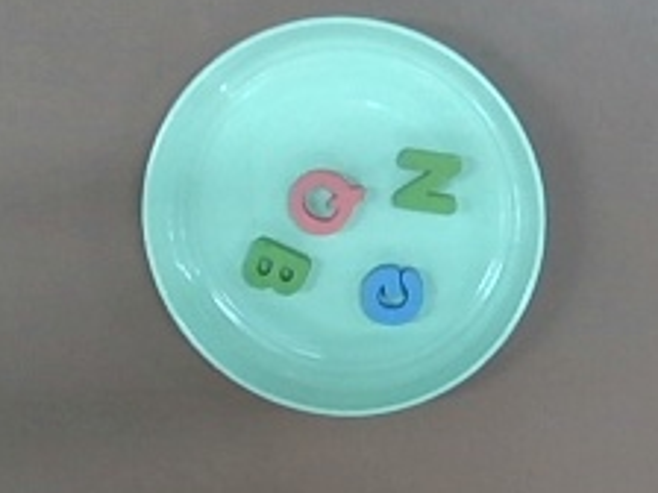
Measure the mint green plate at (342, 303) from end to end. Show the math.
Real span ~ 19.7 cm
Endpoints: (201, 74), (486, 358)
Span in pixels = sqrt((486 - 201)**2 + (358 - 74)**2) = 402 px
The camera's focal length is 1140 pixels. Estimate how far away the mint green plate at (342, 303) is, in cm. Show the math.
Distance from the camera = focal length * real span / span in pixels = 1140 * 19.7 / 402 = 55.9 cm
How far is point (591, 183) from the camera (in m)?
0.574
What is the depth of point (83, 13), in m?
0.557
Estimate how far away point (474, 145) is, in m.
0.567
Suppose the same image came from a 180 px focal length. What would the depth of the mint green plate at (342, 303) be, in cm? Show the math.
Distance from the camera = focal length * real span / span in pixels = 180 * 19.7 / 402 = 8.8 cm
